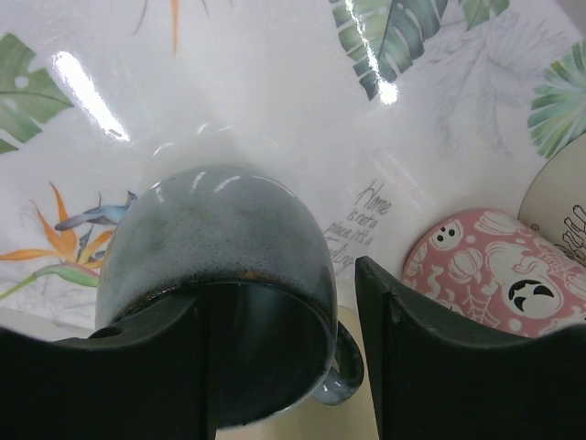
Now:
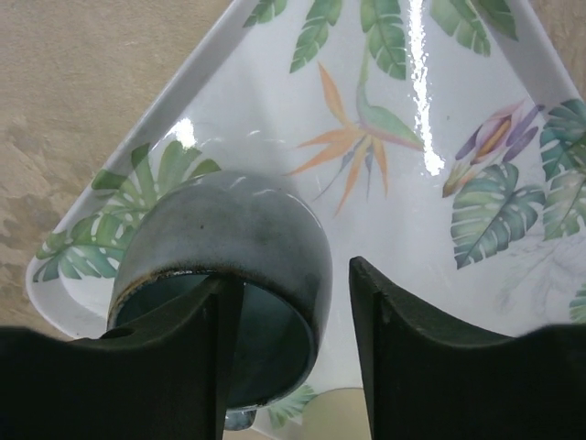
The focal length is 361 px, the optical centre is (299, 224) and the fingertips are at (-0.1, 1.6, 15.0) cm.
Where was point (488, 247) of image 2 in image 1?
[398, 57]
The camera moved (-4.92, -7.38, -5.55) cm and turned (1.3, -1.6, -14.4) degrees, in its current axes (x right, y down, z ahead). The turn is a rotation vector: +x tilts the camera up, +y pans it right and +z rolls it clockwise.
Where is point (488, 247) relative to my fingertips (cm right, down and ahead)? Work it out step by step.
Same point in image 1: (398, 57)
Lens distortion: small
With the camera's turn undone = (398, 57) rotated by (-1.3, 1.6, 14.4) degrees = (445, 96)
Parallax in y = 96 - 247 = -151 px
Pixels from centre = 96 - 224 = -128 px
Depth = (focal length × move down - pixels from centre × move ahead) / parallax = (361 × (-7.38) - (-128) × (-5.55)) / (-151) = (-2664.18 - 710.4) / (-151) = -3374.58 / (-151) = 22.3 cm
Right of the camera = (x - centre x) × depth / focal length = (488 - 299) × 22.3 / 361 = 11.7 cm
Down from the camera = (y - centre y) × depth / focal length = (247 - 224) × 22.3 / 361 = 1.4 cm
Offset = (right, down, depth) - fingertips = (11.7, 1.4, 22.3) - (-0.1, 1.6, 15.0) = (11.8, -0.2, 7.3) cm
Between the fingers? no
